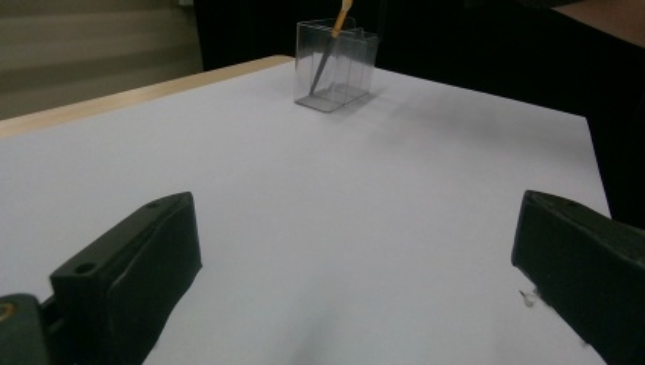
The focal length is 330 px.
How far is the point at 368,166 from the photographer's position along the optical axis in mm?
329

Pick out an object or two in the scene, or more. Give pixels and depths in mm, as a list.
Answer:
- box (335, 64): 399 mm

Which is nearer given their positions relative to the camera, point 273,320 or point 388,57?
point 273,320

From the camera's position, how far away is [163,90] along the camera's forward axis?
0.49 meters

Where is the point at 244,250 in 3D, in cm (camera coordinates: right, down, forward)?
(-5.2, 4.5, 21.9)

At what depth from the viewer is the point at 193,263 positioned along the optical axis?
0.279ft

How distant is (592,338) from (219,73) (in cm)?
60.8

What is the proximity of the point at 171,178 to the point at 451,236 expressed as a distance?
232 mm

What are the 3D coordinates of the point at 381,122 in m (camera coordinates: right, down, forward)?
(0.075, -0.078, 0.426)

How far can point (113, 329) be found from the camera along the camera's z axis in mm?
58

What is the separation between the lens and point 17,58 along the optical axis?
114.6 cm

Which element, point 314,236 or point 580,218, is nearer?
point 580,218

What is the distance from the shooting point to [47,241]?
20.9 cm

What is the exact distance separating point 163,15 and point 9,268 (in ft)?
5.40

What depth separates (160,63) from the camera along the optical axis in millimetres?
1577

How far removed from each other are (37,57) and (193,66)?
0.67 meters

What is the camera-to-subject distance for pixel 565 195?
1.052ft

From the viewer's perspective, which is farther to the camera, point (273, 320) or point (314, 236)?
point (314, 236)
